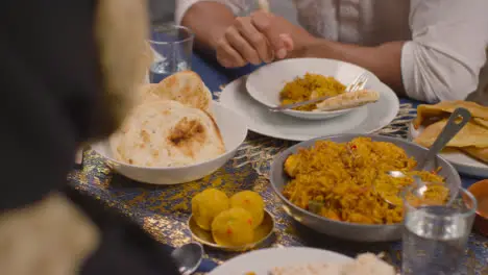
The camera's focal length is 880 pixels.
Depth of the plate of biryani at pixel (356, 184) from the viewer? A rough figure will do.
approx. 121 cm
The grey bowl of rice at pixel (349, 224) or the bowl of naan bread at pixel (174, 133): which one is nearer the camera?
the grey bowl of rice
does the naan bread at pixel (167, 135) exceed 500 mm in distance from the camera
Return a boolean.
true
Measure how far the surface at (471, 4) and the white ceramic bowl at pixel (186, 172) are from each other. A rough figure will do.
approx. 70 cm
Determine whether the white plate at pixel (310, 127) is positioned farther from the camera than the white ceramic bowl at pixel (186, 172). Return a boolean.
true
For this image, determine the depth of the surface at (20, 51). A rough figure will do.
approx. 68 cm
